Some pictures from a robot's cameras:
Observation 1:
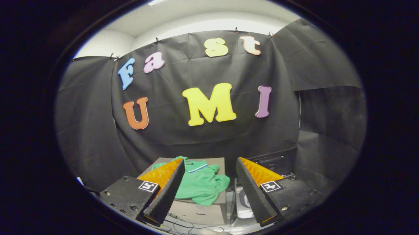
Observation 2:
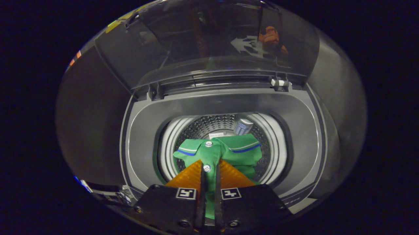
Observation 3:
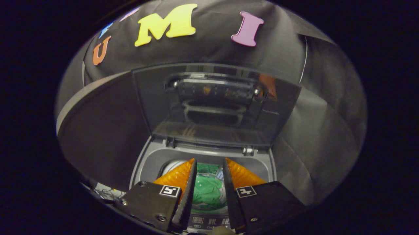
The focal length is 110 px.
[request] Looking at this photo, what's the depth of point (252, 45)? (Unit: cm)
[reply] 40.5 centimeters.
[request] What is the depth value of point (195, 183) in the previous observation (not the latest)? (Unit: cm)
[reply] 8.3 centimeters.
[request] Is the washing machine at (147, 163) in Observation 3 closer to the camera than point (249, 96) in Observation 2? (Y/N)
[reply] N.
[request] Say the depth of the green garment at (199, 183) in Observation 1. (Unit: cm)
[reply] 28.7 centimeters.
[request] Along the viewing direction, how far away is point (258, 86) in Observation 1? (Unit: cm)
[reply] 76.4 centimeters.
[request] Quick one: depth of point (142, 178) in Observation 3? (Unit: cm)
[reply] 18.7 centimeters.
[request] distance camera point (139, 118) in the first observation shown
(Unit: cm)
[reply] 77.9 centimeters.
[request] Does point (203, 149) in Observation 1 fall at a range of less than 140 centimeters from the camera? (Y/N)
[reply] Y.
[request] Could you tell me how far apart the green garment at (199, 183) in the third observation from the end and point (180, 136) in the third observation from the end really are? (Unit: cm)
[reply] 58.2 centimeters.
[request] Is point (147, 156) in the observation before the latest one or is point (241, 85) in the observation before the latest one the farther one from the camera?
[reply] Point (147, 156) in the observation before the latest one.
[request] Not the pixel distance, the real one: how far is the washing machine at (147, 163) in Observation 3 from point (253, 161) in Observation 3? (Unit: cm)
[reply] 29.4 centimeters.
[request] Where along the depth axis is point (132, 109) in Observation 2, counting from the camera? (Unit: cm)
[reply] 17.7 centimeters.
